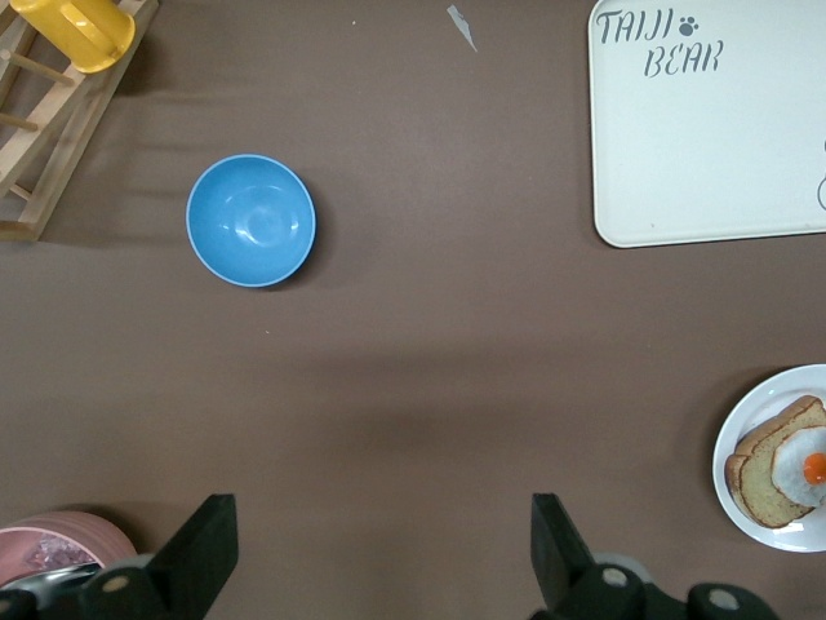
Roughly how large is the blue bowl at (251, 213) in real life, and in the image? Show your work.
Real size ≈ 13.4 cm
Opposite edges: (203, 173), (297, 267)
Size in the image = √((297 - 203)² + (267 - 173)²) = 133 px
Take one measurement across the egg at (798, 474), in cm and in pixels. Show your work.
Real size ≈ 8.4 cm
Opposite edges: (798, 430), (798, 503)
Size in the image = 503 - 430 = 73 px
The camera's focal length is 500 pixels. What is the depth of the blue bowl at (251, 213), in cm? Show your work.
Depth = focal length · real size / size in the image = 500 · 13.4 / 133 = 50.4 cm
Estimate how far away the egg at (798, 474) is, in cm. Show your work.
Depth = focal length · real size / size in the image = 500 · 8.4 / 73 = 57.5 cm
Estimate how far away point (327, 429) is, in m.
0.594
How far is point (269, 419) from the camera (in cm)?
59.5
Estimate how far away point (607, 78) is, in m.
0.535
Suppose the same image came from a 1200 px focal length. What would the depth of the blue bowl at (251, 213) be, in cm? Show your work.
Depth = focal length · real size / size in the image = 1200 · 13.4 / 133 = 120.9 cm
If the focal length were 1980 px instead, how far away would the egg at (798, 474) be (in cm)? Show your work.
Depth = focal length · real size / size in the image = 1980 · 8.4 / 73 = 227.8 cm
